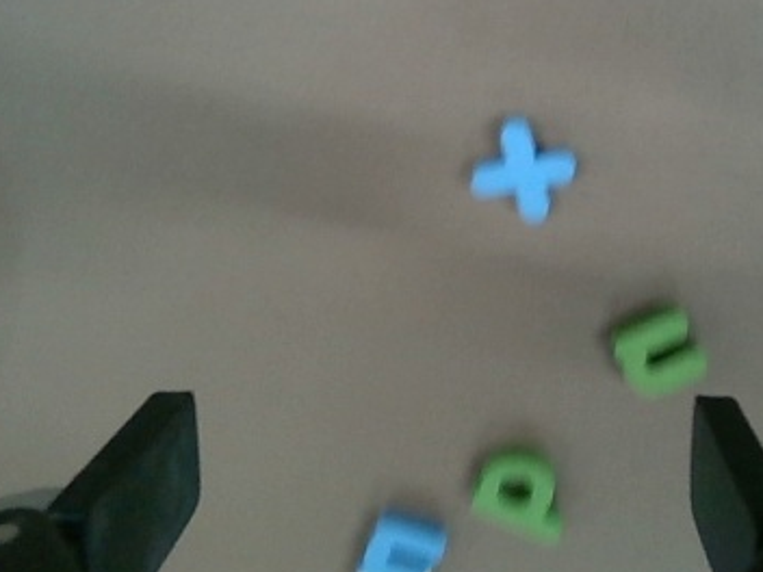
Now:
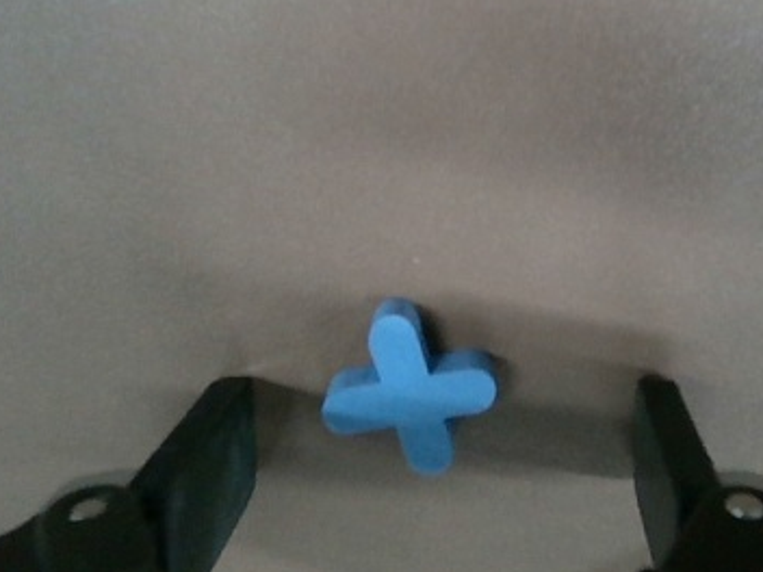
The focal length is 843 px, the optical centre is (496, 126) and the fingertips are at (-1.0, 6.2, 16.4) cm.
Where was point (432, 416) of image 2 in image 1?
[535, 188]
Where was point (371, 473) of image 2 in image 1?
[491, 232]
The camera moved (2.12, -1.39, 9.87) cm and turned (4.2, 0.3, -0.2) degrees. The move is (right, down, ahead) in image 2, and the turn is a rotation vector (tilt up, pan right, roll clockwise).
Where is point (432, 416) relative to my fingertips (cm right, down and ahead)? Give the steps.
Match in image 1: (535, 188)
Lens distortion: small
With the camera's turn undone = (535, 188) rotated by (-4.2, -0.3, 0.2) degrees = (531, 251)
Parallax in y = 251 - 416 = -165 px
Pixels from centre = 251 - 126 = 125 px
Depth = (focal length · move down - pixels from centre · move ahead) / parallax = (843 · (-1.39) - 125 · 9.87) / (-165) = (-1171.77 - 1233.75) / (-165) = -2405.52 / (-165) = 14.6 cm
Right of the camera = (x - centre x) · depth / focal length = (432 - 496) · 14.6 / 843 = -1.1 cm
Down from the camera = (y - centre y) · depth / focal length = (416 - 126) · 14.6 / 843 = 5.0 cm
Offset = (right, down, depth) - fingertips = (-1.1, 5.0, 14.6) - (-1.0, 6.2, 16.4) = (-0.1, -1.2, -1.8) cm
Would the fingertips close on that exact spot? maybe
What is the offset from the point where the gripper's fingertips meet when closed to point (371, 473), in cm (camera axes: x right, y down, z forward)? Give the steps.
Match in image 1: (491, 232)
Lens distortion: small
With the camera's turn undone = (491, 232) rotated by (-4.2, -0.3, 0.2) degrees = (486, 295)
Parallax in y = 295 - 473 = -178 px
Pixels from centre = 295 - 126 = 169 px
Depth = (focal length · move down - pixels from centre · move ahead) / parallax = (843 · (-1.39) - 169 · 9.87) / (-178) = (-1171.77 - 1668.03) / (-178) = -2839.8 / (-178) = 16.0 cm
Right of the camera = (x - centre x) · depth / focal length = (371 - 496) · 16.0 / 843 = -2.4 cm
Down from the camera = (y - centre y) · depth / focal length = (473 - 126) · 16.0 / 843 = 6.6 cm
Offset = (right, down, depth) - fingertips = (-2.4, 6.6, 16.0) - (-1.0, 6.2, 16.4) = (-1.4, 0.4, -0.4) cm
Would the fingertips close on that exact spot? yes
